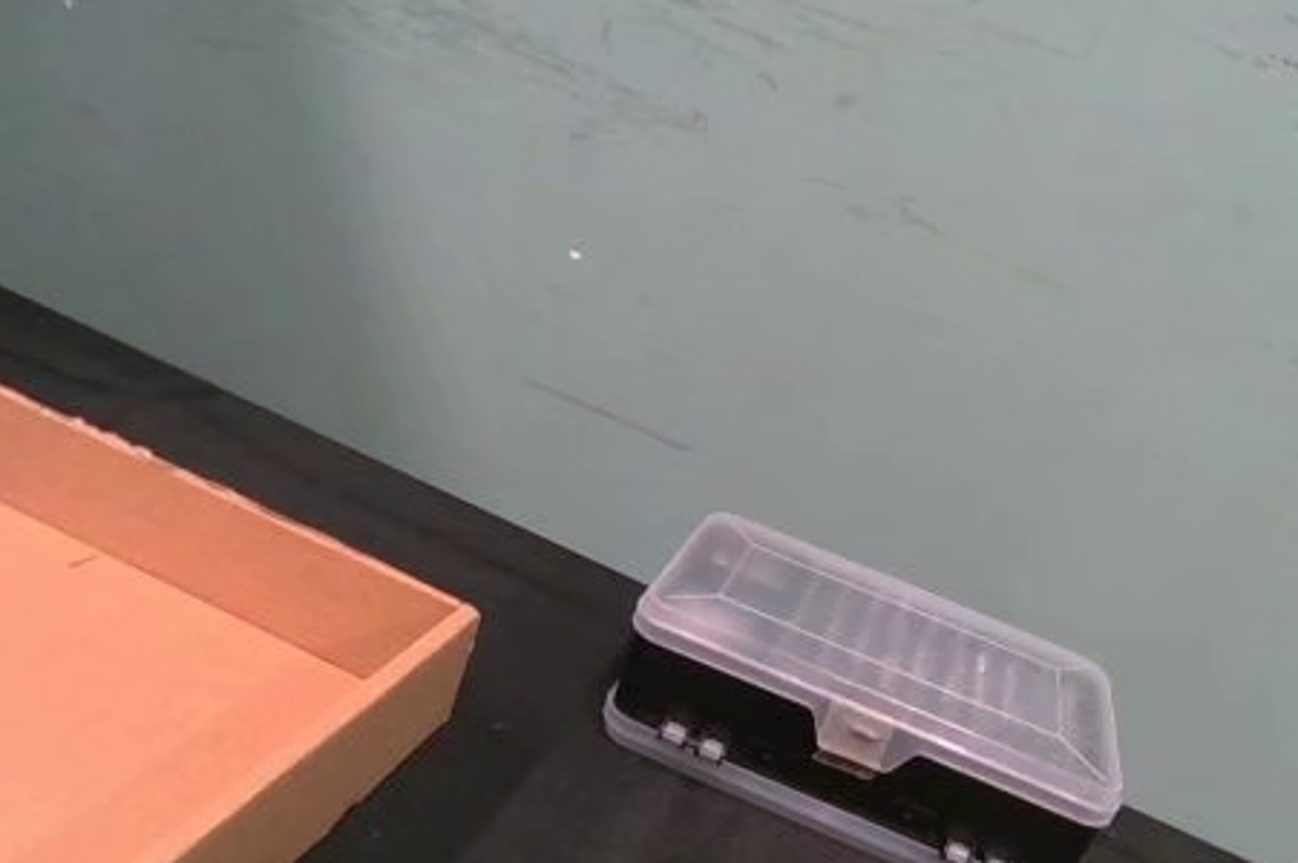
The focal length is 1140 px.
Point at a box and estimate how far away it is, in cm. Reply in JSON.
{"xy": [795, 677], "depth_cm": 33.7}
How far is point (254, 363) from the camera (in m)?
0.812
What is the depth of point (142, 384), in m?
0.466
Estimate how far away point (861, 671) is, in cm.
35.1
